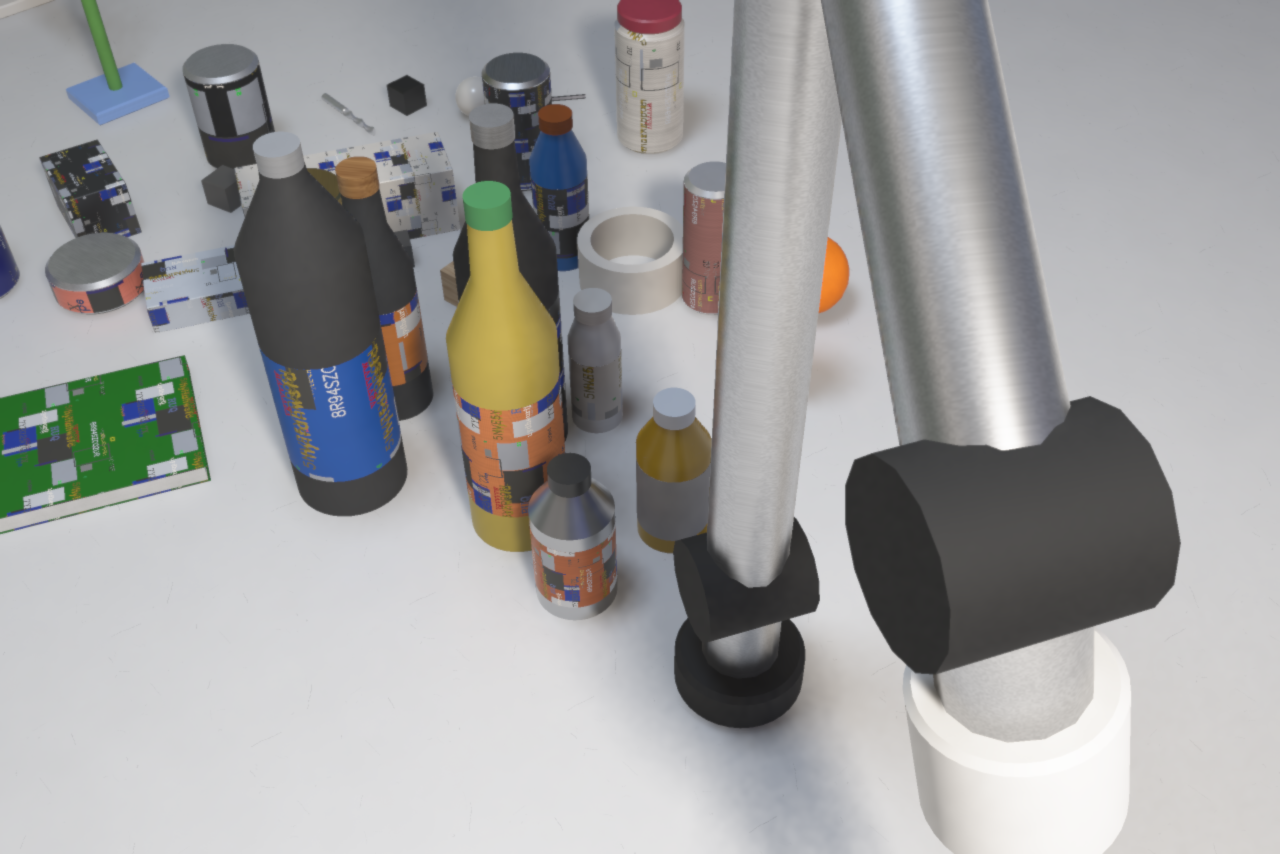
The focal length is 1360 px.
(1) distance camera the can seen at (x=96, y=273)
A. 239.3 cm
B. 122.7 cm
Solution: B. 122.7 cm
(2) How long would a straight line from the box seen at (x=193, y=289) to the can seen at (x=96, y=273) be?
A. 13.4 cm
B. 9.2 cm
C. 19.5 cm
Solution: B. 9.2 cm
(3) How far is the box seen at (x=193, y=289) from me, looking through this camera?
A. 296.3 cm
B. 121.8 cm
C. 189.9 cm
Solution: B. 121.8 cm
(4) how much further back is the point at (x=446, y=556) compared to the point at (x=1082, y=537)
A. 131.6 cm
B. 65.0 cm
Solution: B. 65.0 cm
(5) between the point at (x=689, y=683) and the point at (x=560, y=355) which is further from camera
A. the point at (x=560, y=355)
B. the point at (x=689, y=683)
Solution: A. the point at (x=560, y=355)
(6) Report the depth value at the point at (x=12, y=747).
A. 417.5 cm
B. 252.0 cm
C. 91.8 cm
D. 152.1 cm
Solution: C. 91.8 cm
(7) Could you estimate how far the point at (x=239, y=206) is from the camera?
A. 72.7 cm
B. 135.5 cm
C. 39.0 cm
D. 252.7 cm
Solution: B. 135.5 cm
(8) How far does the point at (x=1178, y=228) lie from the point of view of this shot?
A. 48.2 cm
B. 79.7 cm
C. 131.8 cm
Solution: C. 131.8 cm
